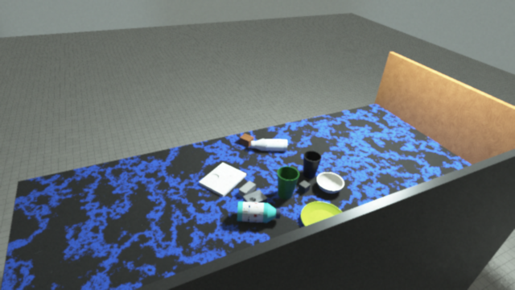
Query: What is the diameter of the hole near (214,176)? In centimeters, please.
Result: 3.6 centimetres
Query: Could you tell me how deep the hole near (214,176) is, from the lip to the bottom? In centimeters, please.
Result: 0.5 centimetres
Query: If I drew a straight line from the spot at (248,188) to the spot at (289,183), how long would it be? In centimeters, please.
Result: 14.5 centimetres
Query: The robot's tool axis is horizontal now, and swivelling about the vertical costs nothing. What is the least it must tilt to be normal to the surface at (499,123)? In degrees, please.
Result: 0 degrees
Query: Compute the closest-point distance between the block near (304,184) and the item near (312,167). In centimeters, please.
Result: 4.4 centimetres
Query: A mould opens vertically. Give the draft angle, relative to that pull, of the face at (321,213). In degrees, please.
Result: 88 degrees
